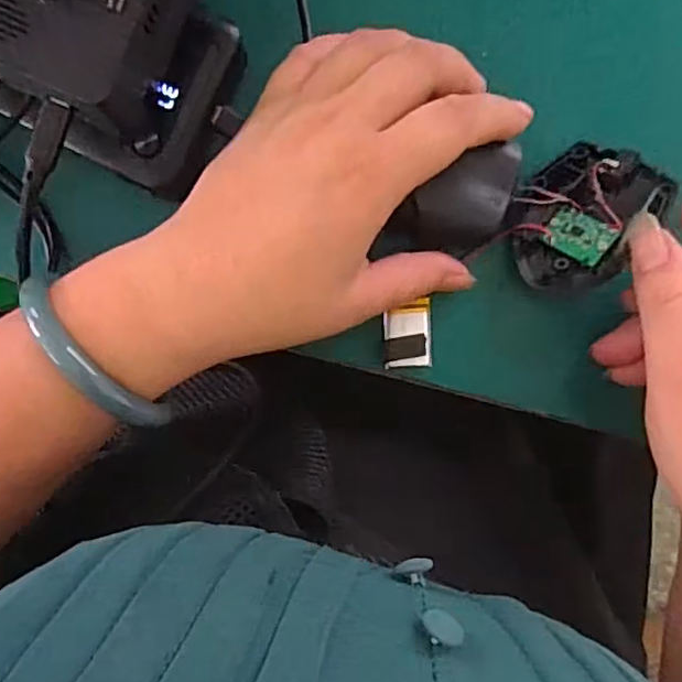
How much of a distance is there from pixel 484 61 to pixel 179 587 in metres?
0.243

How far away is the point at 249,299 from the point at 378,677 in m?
0.126

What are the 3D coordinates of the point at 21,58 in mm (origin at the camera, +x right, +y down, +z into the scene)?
(-108, -93, 228)

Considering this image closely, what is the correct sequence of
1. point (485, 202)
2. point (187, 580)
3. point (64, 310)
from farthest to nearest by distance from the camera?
point (485, 202), point (64, 310), point (187, 580)

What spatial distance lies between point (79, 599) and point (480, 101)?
210 millimetres

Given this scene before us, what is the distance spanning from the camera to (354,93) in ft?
0.797

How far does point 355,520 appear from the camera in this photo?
269mm

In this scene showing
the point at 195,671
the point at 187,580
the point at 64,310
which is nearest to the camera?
the point at 195,671

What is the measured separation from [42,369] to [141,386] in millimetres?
34

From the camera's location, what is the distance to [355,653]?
16.7cm

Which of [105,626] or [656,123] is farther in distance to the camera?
[656,123]

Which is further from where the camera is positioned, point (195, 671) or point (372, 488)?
point (372, 488)

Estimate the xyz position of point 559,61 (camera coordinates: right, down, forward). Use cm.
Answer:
(8.8, -11.2, 29.7)

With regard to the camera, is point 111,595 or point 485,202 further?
point 485,202

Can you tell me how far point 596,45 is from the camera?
0.975 ft

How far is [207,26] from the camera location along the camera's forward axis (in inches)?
10.80

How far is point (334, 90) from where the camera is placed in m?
0.244

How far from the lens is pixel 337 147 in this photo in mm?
234

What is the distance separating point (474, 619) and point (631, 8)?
25.1cm

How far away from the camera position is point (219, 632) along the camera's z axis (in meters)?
0.153

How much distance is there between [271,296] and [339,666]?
123 mm

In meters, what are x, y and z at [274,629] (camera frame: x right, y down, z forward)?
(-0.017, 0.073, 0.161)

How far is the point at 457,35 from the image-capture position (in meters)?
0.297
